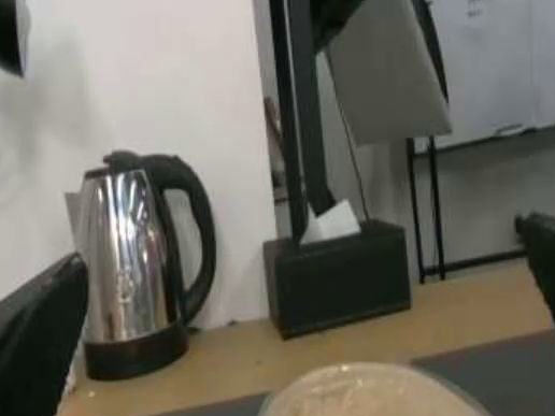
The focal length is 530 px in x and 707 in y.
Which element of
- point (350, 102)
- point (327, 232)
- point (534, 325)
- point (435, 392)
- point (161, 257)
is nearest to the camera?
point (435, 392)

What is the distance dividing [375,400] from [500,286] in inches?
19.53

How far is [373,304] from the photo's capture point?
779 millimetres

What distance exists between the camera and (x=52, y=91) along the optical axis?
0.824 meters

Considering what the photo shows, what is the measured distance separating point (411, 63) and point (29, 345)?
183.2 centimetres

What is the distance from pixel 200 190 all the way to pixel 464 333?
1.299 ft

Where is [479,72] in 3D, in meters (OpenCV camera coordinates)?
(1.035, -0.523, 2.736)

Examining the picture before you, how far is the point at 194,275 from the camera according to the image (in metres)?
0.843

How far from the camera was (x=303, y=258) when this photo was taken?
2.468ft

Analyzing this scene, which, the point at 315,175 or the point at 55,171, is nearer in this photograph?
the point at 55,171

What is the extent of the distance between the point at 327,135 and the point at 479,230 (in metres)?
1.039

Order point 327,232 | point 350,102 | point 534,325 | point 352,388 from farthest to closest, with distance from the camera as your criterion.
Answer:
point 350,102, point 327,232, point 534,325, point 352,388

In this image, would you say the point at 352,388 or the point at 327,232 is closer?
the point at 352,388

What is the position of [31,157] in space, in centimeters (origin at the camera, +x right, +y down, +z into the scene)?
(-39.8, -6.1, 82.9)

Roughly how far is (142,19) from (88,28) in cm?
8.6

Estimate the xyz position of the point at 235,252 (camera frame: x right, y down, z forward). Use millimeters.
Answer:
(-71, 55, 866)

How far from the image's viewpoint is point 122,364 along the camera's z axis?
0.709 m

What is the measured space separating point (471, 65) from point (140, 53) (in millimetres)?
2280

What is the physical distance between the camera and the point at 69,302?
0.355 feet

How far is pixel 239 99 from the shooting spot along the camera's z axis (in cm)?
84.8

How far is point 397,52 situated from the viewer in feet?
5.994

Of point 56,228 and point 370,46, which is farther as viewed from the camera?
point 370,46

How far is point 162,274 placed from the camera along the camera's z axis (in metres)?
0.747
